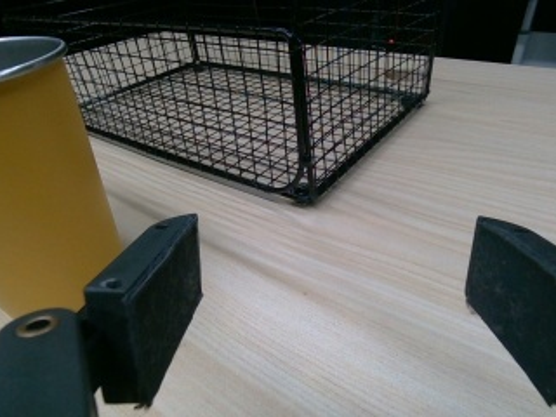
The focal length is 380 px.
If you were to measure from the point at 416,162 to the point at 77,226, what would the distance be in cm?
22.0

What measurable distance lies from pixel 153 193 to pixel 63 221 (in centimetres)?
11.2

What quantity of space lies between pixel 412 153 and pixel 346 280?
0.141 m

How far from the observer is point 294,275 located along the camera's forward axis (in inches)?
7.69

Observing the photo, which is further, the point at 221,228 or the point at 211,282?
the point at 221,228

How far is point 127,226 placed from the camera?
0.797 ft

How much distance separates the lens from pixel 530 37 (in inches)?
63.49

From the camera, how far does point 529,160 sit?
0.861 ft

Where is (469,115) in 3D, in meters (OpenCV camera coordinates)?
(0.172, -0.083, 0.329)

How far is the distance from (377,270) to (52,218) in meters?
0.149

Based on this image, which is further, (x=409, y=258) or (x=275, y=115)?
(x=275, y=115)

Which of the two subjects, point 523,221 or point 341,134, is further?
point 341,134

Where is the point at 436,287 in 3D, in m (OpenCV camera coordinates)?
(0.077, 0.038, 0.179)

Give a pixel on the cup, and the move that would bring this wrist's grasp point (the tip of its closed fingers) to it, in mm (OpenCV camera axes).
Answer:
(11, 174), offset (-109, -19, 26)

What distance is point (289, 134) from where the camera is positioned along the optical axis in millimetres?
325

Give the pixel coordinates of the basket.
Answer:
(277, 96)

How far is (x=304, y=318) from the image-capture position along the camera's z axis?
17.3cm

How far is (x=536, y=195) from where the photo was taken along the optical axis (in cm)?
22.9

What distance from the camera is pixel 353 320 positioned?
0.169 metres
